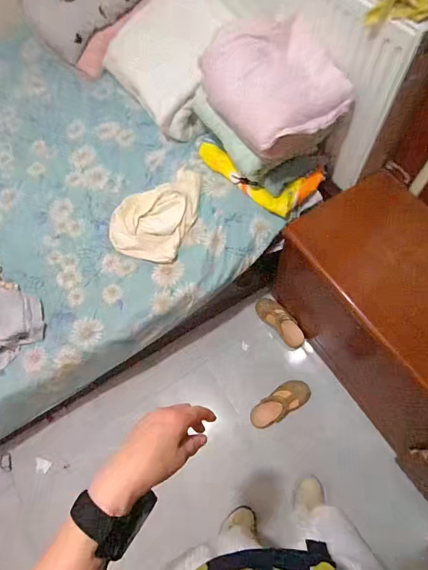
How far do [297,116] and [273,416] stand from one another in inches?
39.44

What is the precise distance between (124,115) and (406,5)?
3.208 ft

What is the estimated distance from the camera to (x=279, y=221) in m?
1.095

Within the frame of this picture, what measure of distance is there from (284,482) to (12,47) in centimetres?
215.4

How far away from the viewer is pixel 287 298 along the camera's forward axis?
1.434m

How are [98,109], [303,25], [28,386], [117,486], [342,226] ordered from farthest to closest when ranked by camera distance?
[98,109]
[342,226]
[28,386]
[303,25]
[117,486]

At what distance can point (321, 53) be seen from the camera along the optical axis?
925mm

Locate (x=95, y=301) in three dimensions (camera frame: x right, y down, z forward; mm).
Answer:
(-363, 52, 1086)

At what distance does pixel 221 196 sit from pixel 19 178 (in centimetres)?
73.5

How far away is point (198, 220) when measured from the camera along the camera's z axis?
1123 millimetres

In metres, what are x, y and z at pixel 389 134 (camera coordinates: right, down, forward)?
(0.503, -0.431, 1.014)

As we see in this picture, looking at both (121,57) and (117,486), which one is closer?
(117,486)

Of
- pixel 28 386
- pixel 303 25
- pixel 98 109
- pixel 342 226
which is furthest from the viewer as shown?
pixel 98 109

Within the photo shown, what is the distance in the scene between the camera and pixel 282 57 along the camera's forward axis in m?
0.902

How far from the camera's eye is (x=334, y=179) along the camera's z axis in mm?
1156

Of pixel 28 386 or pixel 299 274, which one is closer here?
pixel 28 386

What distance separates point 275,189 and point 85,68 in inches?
38.41

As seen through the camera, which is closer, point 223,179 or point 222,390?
point 223,179

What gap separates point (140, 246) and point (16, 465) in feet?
3.104

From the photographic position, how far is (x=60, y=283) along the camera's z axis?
110.5 cm

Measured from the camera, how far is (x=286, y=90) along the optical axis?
0.869m

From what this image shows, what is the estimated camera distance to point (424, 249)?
3.572 feet

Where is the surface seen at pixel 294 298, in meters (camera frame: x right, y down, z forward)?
(0.323, 0.053, 1.413)
